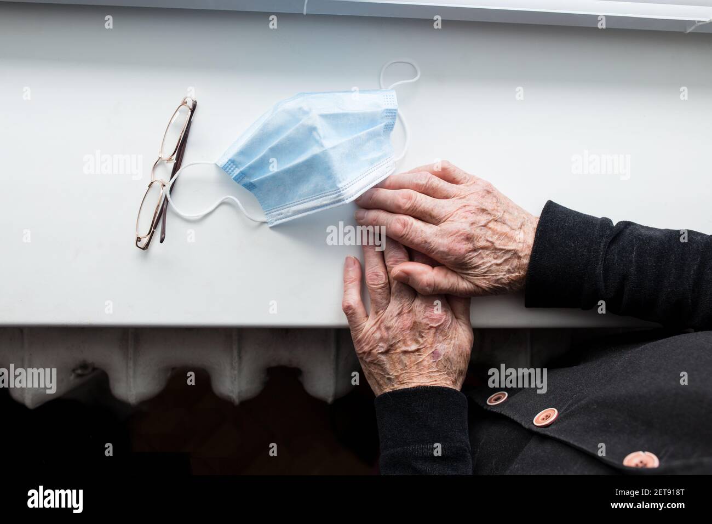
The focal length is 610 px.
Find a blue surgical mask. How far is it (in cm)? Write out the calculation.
Location: (312, 152)
Endpoints: (175, 210), (419, 77)
Size in the image = √((419 - 175)² + (210 - 77)²) = 278 px
Actual size ≈ 23.4 cm
Depth = focal length · actual size / size in the image = 610 · 23.4 / 278 = 51.3 cm
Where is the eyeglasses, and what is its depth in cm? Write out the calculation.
Location: (164, 173)
Endpoints: (140, 247), (189, 96)
Size in the image = √((189 - 140)² + (247 - 96)²) = 159 px
Actual size ≈ 13.6 cm
Depth = focal length · actual size / size in the image = 610 · 13.6 / 159 = 52.2 cm
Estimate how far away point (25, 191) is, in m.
0.511
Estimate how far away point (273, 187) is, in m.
0.515
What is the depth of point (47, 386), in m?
0.569
